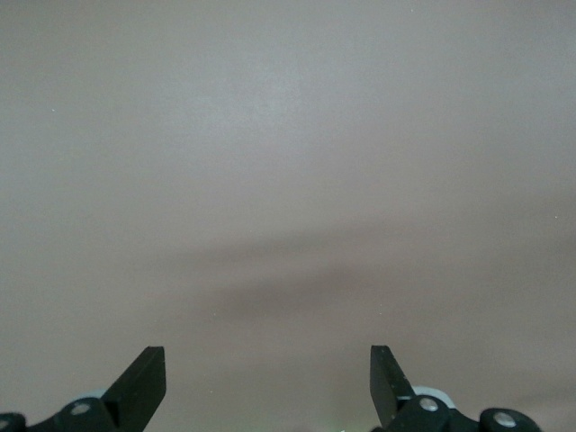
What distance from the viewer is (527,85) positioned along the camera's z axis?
1.828 feet

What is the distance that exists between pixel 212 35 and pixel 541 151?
563 mm

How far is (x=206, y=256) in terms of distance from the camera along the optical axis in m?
0.58

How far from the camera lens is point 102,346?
0.60 m

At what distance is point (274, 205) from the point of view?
1.875 ft

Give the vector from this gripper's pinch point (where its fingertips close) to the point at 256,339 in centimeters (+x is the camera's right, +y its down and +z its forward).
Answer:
(-4.9, 14.8, 44.7)

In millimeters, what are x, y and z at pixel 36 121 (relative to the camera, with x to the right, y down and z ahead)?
(-391, -152, 531)

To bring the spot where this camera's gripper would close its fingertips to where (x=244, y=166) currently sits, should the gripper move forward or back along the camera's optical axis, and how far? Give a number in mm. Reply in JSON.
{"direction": "forward", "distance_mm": 394}

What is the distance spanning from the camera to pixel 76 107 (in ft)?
1.74

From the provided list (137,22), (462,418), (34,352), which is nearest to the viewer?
(462,418)

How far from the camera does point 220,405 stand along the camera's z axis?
63.1 cm

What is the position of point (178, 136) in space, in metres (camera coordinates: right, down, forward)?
(-0.176, -0.131, 0.545)

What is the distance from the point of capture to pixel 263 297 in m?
0.60

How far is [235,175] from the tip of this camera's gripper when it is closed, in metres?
0.42

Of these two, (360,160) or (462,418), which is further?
(360,160)

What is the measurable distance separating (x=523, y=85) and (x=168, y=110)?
1.856ft

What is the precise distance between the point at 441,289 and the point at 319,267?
221 millimetres

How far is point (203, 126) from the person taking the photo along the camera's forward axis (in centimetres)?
54.4

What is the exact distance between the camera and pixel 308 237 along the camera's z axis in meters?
0.58

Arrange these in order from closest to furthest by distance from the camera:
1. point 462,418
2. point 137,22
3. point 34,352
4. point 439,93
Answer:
point 462,418
point 137,22
point 439,93
point 34,352

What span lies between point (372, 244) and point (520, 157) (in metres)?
0.29

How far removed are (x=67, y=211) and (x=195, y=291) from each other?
0.24 metres

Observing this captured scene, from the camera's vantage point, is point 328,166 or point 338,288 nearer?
point 328,166

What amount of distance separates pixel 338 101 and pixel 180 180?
281mm

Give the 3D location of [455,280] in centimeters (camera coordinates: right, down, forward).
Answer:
(29.0, 10.6, 61.1)

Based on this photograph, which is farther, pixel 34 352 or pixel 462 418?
pixel 34 352

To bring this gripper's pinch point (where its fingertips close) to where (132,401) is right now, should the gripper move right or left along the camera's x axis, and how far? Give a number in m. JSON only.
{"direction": "left", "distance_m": 0.044}
